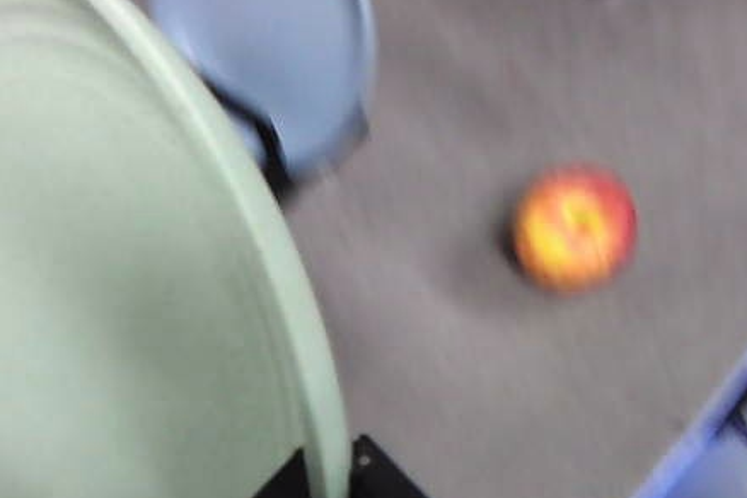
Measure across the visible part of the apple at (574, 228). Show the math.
Actual size ≈ 7.1 cm
Opposite edges: (514, 228), (635, 228)
Apparent size = 635 - 514 = 121 px
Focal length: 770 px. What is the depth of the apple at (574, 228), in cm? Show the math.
Distance = focal length * actual size / apparent size = 770 * 7.1 / 121 = 45.2 cm
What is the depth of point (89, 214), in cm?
16.6
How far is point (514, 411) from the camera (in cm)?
48.7
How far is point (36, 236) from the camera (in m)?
0.179
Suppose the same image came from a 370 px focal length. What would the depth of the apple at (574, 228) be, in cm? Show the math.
Distance = focal length * actual size / apparent size = 370 * 7.1 / 121 = 21.7 cm
